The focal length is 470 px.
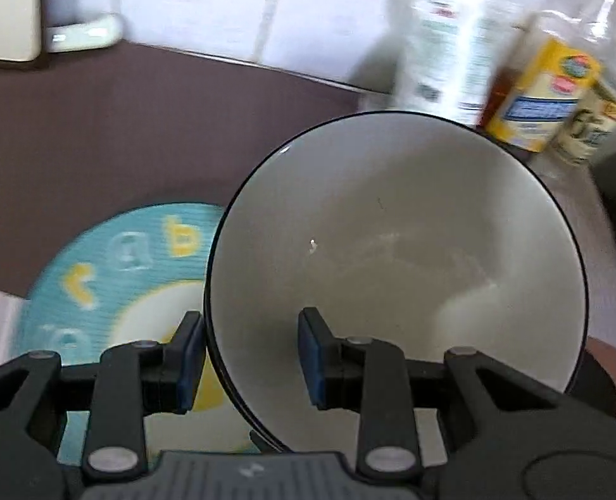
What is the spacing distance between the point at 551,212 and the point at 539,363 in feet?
0.18

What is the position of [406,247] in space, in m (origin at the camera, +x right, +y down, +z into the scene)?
(0.039, -0.001, 0.183)

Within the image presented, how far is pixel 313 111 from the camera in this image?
435 millimetres

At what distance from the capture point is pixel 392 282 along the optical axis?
183 mm

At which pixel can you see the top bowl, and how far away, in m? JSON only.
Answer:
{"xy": [396, 253], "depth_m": 0.183}

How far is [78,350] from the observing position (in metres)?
0.24

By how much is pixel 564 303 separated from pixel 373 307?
7.3 centimetres

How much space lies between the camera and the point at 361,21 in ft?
1.34

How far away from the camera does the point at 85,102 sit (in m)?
0.37

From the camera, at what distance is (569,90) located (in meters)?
0.38

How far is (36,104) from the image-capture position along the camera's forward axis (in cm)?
35.4

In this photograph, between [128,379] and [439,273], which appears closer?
[128,379]

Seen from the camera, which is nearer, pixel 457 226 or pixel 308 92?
pixel 457 226

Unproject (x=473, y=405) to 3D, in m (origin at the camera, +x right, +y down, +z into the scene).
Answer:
(0.030, 0.028, 0.078)

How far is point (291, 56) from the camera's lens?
1.452 ft

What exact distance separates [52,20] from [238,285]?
40.9 centimetres

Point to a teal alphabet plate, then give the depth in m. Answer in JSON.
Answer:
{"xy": [130, 266], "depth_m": 0.277}

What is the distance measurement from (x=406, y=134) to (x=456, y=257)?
5.1 centimetres

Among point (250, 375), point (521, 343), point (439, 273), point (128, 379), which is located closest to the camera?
point (128, 379)
